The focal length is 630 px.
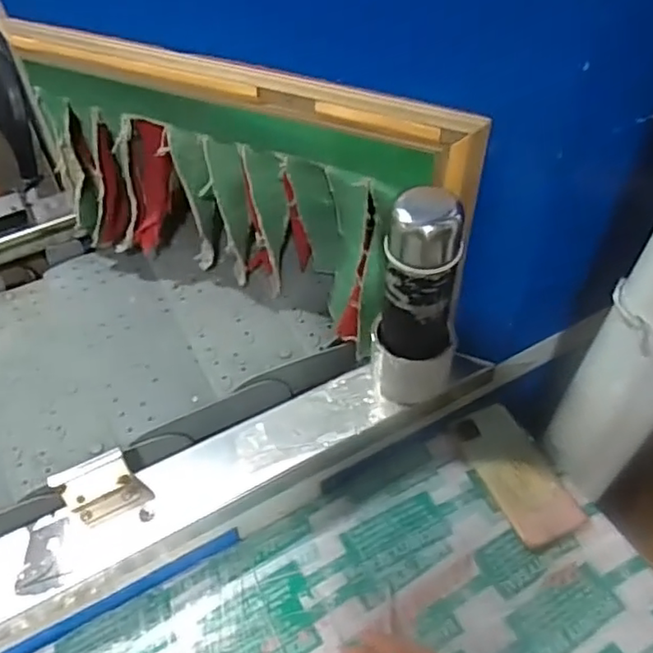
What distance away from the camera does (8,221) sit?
88.3 cm

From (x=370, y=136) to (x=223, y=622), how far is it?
0.480m

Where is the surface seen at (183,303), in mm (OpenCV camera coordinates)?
(-190, -31, 835)

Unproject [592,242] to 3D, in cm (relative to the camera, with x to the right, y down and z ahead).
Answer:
(25.7, -8.1, 60.6)

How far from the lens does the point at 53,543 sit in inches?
22.96

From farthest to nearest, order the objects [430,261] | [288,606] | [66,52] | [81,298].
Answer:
[81,298] > [66,52] > [288,606] > [430,261]

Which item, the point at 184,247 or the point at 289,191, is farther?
the point at 184,247

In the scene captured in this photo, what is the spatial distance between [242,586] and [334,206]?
15.88 inches

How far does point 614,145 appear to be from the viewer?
0.540 m

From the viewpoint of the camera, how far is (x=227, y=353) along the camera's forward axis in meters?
0.774

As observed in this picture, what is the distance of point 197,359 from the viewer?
773 millimetres

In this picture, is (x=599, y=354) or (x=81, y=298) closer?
(x=599, y=354)

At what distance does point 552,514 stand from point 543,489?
1.11 inches

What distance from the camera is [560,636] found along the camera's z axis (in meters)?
0.593

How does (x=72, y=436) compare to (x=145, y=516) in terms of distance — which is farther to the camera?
(x=72, y=436)

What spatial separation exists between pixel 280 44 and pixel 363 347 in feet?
1.070

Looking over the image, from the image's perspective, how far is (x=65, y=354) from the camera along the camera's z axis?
80.1 centimetres

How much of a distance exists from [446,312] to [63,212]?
0.615 metres

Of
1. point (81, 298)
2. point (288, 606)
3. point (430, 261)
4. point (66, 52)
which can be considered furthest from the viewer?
point (81, 298)

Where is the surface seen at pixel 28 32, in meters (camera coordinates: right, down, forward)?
(-0.323, -0.319, 0.681)

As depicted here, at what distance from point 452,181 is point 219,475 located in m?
0.359

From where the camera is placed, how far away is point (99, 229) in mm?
847

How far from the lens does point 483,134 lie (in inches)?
20.43
